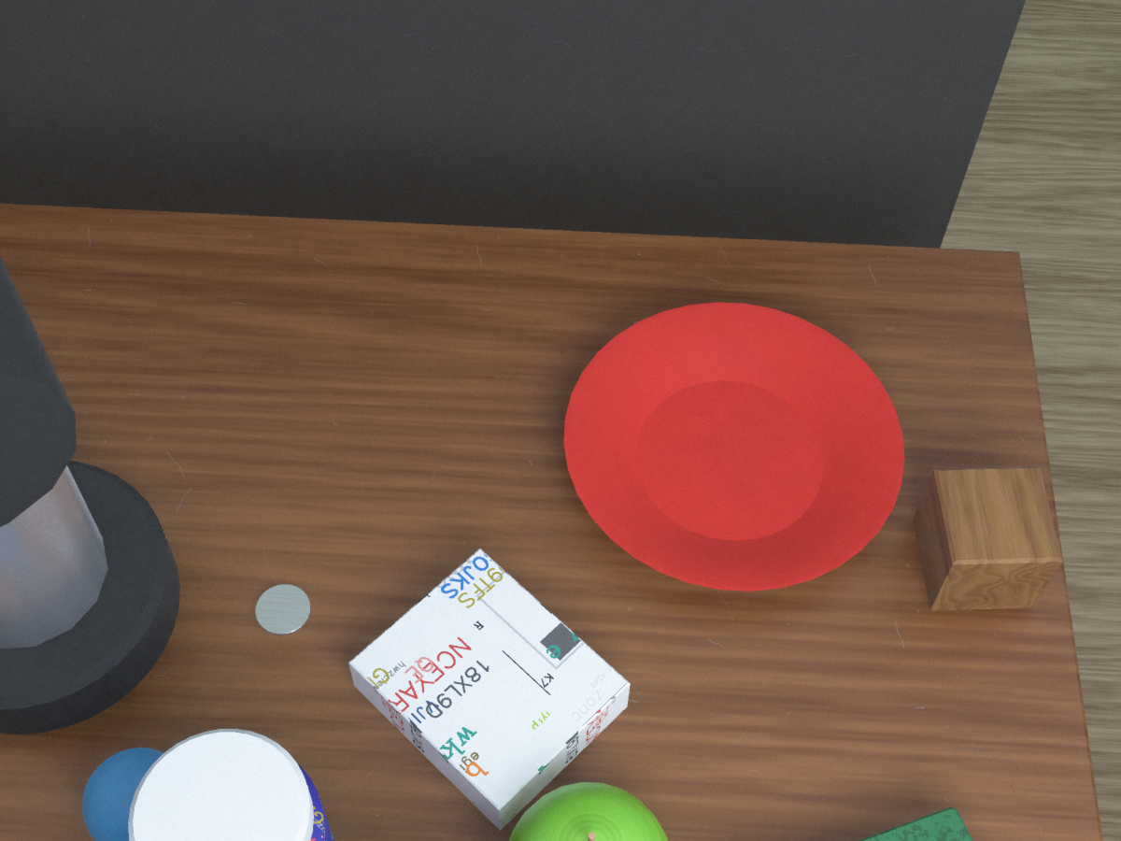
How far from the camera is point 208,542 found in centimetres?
70.7

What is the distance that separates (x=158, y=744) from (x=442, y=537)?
153mm

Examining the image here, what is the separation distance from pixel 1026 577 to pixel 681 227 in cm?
43.3

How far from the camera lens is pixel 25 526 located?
1.898 ft

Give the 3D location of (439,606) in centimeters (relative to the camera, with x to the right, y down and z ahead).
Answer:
(-5.2, 8.0, 66.1)

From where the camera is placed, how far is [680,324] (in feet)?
2.474

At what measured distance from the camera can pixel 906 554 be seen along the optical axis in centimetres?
70.8

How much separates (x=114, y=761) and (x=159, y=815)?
0.360ft

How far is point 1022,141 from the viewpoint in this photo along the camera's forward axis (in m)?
1.728

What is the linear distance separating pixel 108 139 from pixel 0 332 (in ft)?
1.719

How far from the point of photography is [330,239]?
80.4cm

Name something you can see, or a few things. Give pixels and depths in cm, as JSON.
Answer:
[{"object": "coin", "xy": [283, 609], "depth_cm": 68.7}, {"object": "block", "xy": [986, 538], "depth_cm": 66.0}]

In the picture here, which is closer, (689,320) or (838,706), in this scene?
(838,706)

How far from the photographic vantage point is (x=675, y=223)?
3.381ft

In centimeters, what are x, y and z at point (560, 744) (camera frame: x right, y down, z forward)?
(0.0, 13.1, 62.9)

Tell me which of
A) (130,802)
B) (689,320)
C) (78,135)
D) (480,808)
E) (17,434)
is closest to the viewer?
(17,434)

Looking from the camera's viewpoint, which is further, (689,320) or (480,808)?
(689,320)

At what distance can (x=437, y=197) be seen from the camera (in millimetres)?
1020
